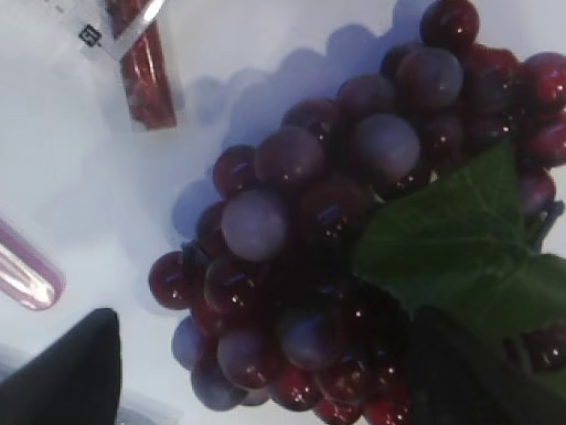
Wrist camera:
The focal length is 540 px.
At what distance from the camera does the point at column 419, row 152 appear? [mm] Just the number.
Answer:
147
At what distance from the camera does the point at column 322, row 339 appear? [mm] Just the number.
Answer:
128
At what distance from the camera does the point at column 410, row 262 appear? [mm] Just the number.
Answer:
140
